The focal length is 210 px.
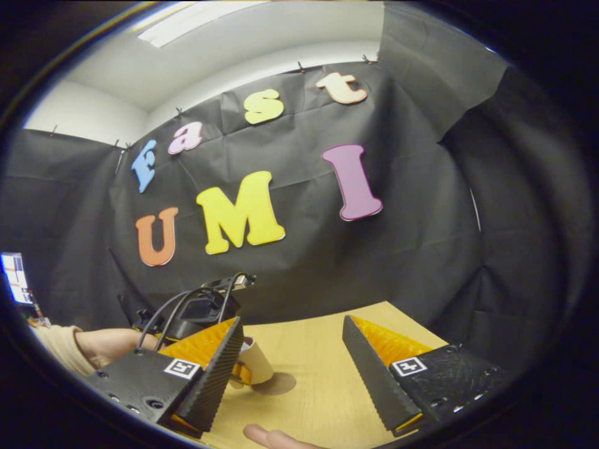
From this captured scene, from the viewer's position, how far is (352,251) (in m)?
0.647

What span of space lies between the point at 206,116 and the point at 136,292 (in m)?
1.193

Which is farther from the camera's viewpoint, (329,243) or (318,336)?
(329,243)

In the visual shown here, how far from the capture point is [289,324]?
62.2 centimetres

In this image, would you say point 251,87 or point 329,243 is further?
point 251,87

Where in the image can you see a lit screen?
[15,278]

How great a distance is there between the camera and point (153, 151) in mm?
950

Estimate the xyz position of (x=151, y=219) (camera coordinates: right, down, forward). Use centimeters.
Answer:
(-75.8, -3.3, 82.4)

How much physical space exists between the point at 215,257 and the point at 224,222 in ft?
0.521

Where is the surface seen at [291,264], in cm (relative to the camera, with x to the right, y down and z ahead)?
(-2.9, 15.6, 68.5)

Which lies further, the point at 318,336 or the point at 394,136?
the point at 394,136

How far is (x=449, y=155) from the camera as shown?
53.6cm

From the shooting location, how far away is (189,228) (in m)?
0.776

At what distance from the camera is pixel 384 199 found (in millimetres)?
627

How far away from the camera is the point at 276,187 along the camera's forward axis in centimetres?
74.0

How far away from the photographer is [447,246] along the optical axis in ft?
1.765

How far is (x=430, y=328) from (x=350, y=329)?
69.8 cm

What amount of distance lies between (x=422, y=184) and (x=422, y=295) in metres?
0.433
